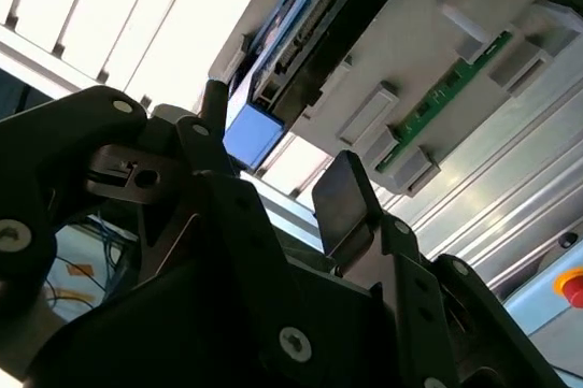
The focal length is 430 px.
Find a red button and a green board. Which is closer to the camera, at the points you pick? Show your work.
Red button: pixel (577, 288), depth ≈ 36.9 cm
Green board: pixel (461, 72), depth ≈ 30.9 cm
Comparison: 30.9 < 36.9
Answer: green board
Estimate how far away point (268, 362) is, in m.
0.061
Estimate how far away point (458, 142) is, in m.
0.361
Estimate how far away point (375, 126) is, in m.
0.342
